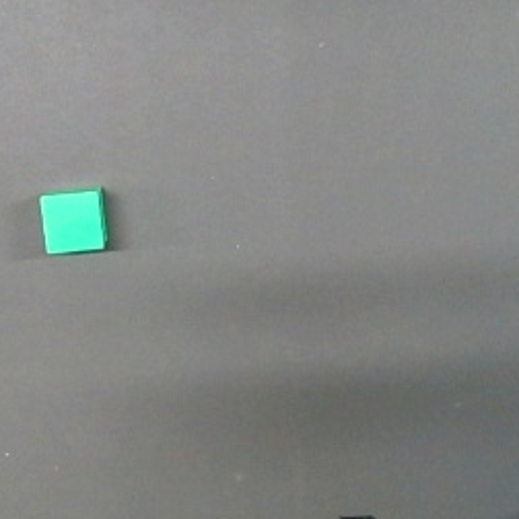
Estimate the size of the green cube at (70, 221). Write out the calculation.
Actual size ~ 3.9 cm
Endpoints: (41, 224), (102, 218)
Size in pixels = sqrt((102 - 41)**2 + (224 - 218)**2) = 61 px
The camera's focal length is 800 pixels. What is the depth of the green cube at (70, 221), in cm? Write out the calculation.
Depth = focal length * actual size / size in pixels = 800 * 3.9 / 61 = 51.1 cm
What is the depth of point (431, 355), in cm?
53.4
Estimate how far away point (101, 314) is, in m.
0.529
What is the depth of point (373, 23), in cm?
49.5
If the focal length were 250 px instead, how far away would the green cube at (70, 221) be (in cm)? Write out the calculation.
Depth = focal length * actual size / size in pixels = 250 * 3.9 / 61 = 16.0 cm
